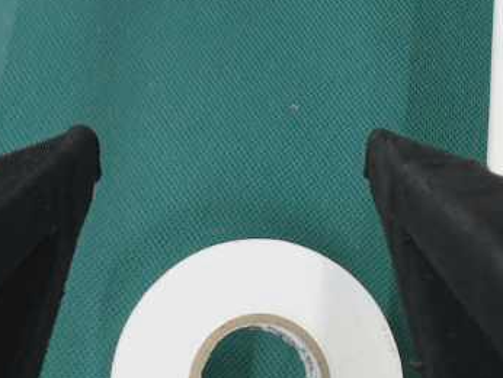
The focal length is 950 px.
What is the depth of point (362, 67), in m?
0.29
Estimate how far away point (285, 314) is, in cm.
24.7
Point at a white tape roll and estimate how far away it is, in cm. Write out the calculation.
Pixel: (276, 287)
Edges: (124, 331), (390, 331)
Apparent size = 390 - 124 = 266 px
True size ≈ 6.9 cm
Depth = focal length * true size / apparent size = 950 * 6.9 / 266 = 24.6 cm
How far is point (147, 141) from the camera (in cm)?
27.4
